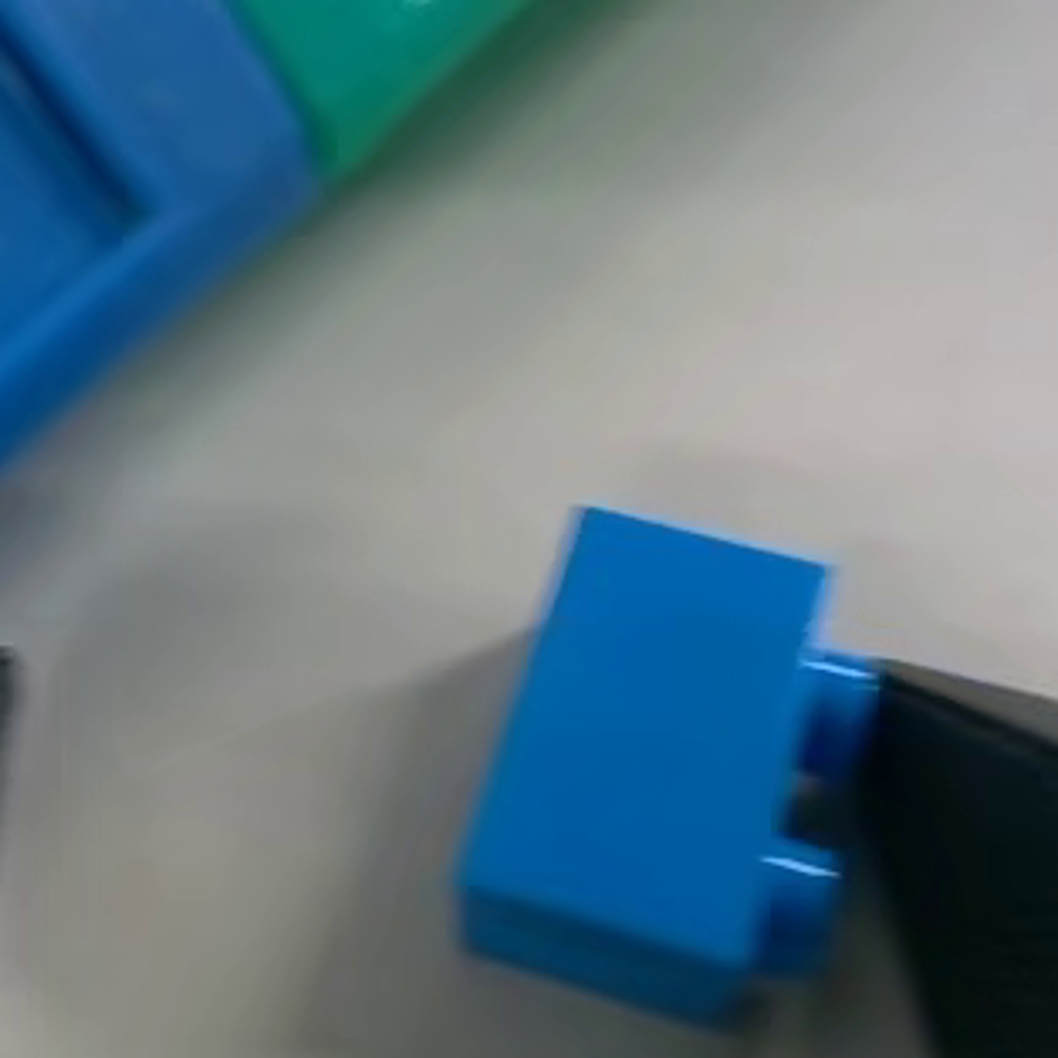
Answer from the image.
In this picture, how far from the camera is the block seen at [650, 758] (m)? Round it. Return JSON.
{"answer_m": 0.09}
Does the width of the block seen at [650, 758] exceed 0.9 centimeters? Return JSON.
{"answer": true}
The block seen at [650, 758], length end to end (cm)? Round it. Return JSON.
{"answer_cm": 3}
